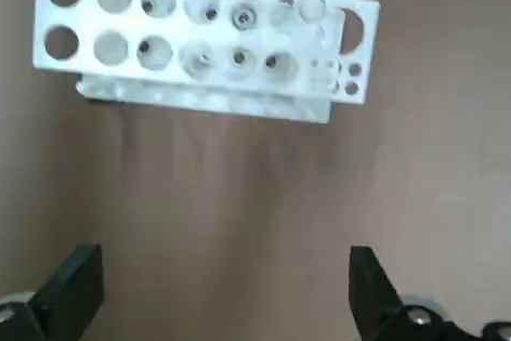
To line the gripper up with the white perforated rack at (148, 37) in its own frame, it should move 6 centimetres left and 9 centimetres up.
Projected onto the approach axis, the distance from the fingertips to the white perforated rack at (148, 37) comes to 13 centimetres.
